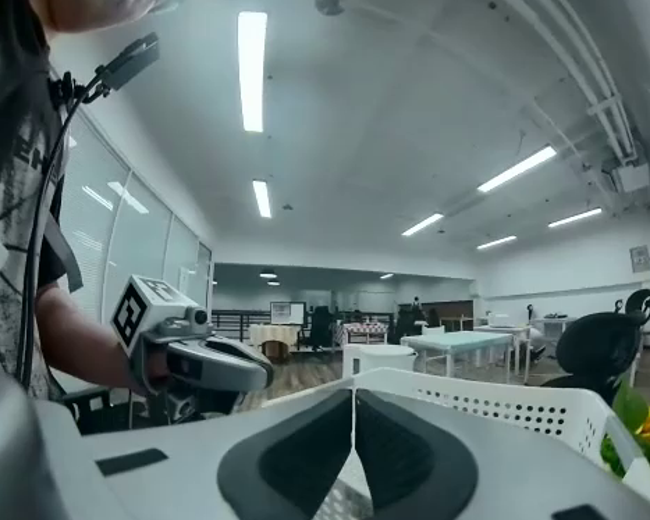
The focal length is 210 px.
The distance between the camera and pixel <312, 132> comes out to 3.12 m.
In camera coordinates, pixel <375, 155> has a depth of 3.46 m.
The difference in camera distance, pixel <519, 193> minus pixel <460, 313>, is -1.90 m.
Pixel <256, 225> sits 5.19 m from the camera.
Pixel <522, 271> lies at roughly 4.38 m from the camera.
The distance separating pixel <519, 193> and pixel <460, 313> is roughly 3.63 m.
